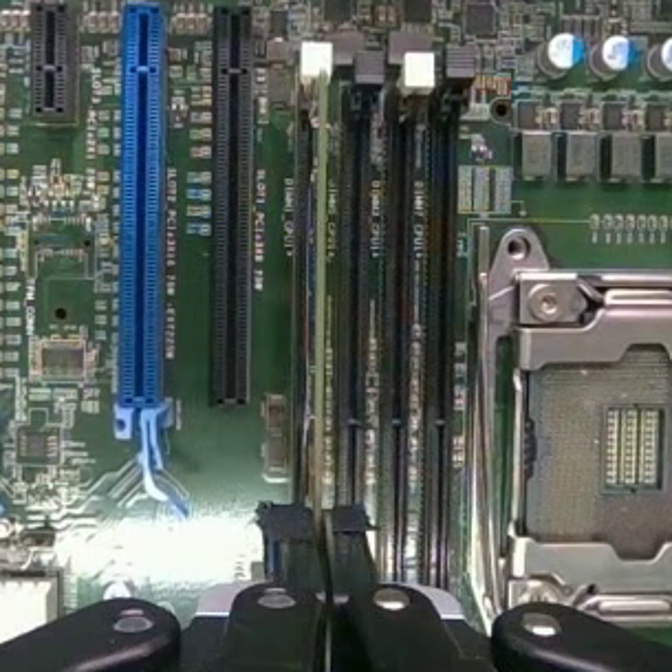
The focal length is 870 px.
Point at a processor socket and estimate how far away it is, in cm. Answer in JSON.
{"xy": [637, 496], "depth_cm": 20.5}
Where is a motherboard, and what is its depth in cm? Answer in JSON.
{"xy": [153, 192], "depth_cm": 20.0}
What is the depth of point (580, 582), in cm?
20.3
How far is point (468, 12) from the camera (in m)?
0.204
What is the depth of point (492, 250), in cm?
20.6
